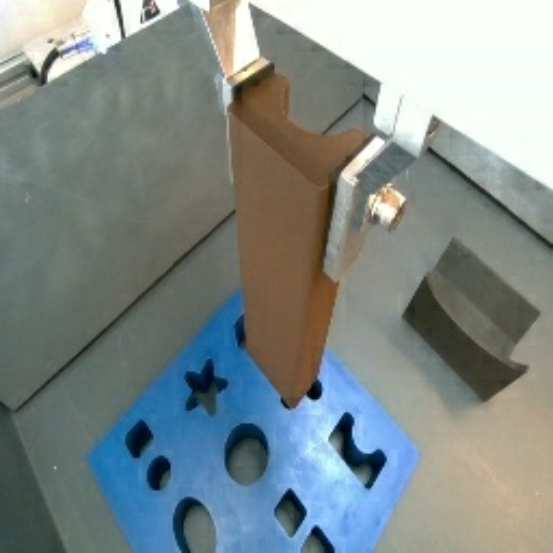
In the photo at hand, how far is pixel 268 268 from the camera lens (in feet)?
0.518

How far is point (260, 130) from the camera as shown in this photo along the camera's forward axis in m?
0.123

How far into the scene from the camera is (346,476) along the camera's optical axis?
315mm

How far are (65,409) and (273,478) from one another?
0.248 metres

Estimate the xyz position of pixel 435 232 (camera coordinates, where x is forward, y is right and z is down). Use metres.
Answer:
(0.496, 0.244, -0.052)

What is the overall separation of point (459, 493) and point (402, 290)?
0.189 m

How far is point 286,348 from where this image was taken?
184 mm

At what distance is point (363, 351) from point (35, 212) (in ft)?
1.302

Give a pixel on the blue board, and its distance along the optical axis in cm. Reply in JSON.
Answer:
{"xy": [227, 357], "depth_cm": 36.0}

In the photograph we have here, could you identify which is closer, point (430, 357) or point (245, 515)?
point (245, 515)

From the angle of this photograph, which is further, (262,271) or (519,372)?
(519,372)

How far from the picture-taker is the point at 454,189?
0.531m

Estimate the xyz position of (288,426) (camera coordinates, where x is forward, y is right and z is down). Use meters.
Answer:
(0.332, 0.018, 0.109)

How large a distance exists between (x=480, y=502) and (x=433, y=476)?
1.95 inches

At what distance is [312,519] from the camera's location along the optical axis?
0.300 metres

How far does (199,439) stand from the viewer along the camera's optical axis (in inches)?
12.83

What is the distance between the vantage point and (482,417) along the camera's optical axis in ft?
1.272

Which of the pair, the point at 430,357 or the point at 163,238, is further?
the point at 163,238
